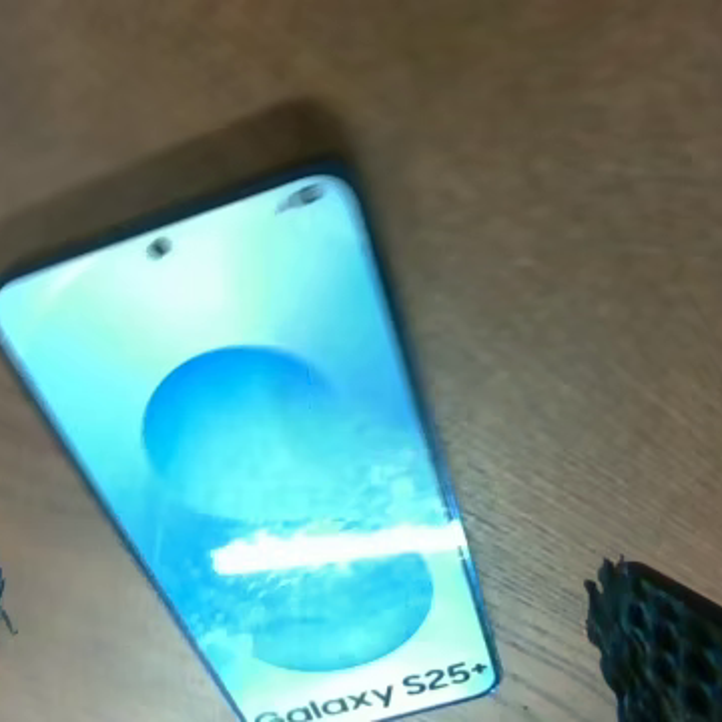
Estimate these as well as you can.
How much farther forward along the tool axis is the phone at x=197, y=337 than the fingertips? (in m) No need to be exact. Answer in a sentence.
For the fingertips to be even with the phone at x=197, y=337, the arm must advance 0.05 m.
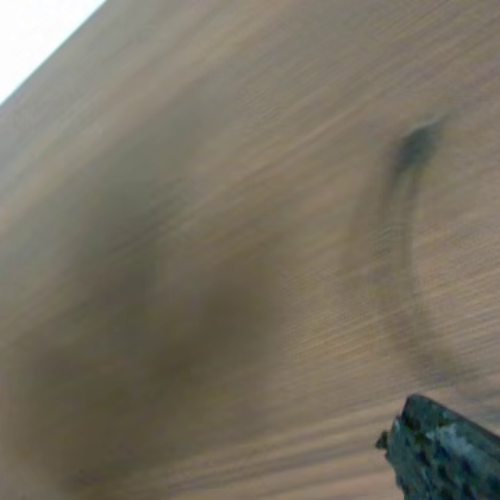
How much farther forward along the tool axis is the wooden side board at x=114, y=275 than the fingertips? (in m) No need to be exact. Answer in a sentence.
For the fingertips to be even with the wooden side board at x=114, y=275, the arm must advance 0.22 m.
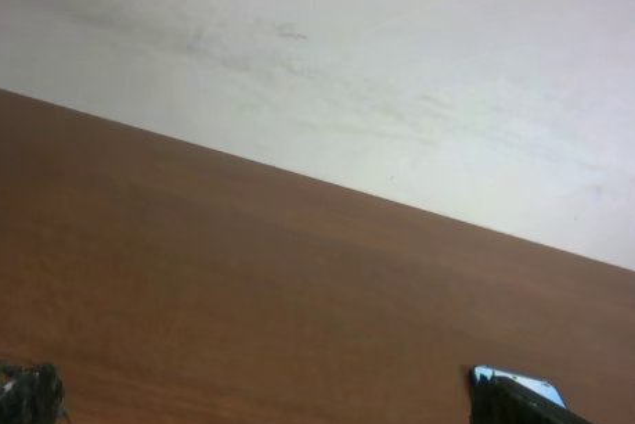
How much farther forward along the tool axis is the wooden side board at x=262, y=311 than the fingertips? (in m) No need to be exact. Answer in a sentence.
For the fingertips to be even with the wooden side board at x=262, y=311, the arm must advance 0.24 m.
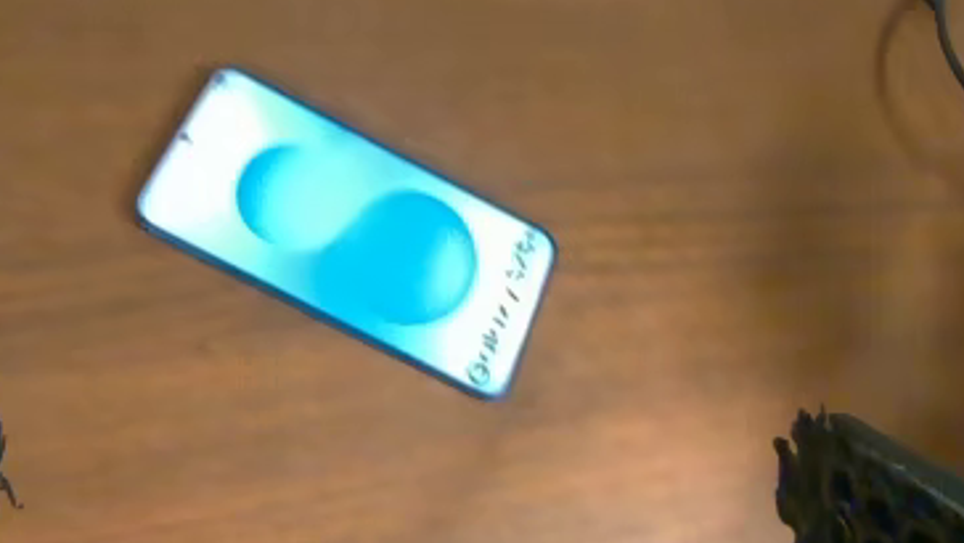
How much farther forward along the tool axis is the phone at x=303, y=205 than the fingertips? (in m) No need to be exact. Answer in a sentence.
For the fingertips to be even with the phone at x=303, y=205, the arm must advance 0.22 m.
